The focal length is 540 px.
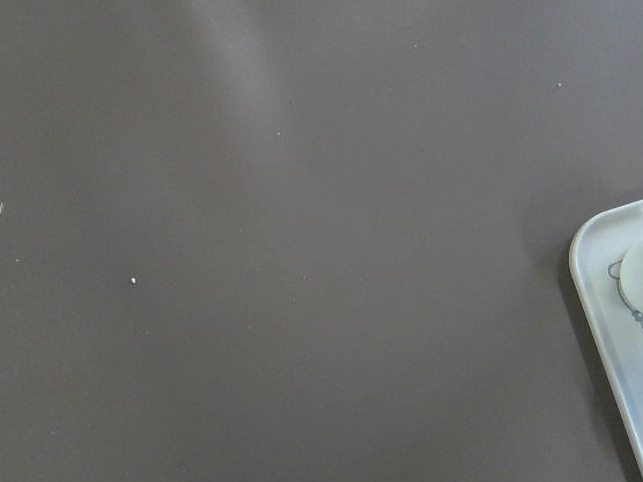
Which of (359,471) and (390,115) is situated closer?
(359,471)

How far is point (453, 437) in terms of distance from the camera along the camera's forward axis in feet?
1.160

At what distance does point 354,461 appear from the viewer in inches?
13.75

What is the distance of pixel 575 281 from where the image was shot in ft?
1.177

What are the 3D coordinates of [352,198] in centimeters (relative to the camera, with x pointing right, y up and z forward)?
(2.1, 2.9, 36.7)

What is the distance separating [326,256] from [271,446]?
129 mm

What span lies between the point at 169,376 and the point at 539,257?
0.260 m

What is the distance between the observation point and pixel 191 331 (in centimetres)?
35.3

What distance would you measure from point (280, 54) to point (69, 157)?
159 millimetres

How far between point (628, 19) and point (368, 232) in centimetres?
24.9

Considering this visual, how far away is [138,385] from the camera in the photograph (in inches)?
13.72

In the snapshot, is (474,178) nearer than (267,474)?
No

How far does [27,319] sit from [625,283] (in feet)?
1.293

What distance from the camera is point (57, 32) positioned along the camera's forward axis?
0.370 meters

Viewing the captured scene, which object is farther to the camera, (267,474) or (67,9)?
(67,9)

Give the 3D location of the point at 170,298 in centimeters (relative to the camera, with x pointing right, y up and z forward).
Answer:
(-9.9, -3.8, 35.5)

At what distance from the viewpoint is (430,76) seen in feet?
1.240

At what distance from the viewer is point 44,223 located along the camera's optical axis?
1.170 ft

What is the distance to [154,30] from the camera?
37.3 cm

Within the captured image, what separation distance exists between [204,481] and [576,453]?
0.802 ft

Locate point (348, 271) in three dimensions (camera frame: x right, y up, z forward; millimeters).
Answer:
(18, -20, 362)
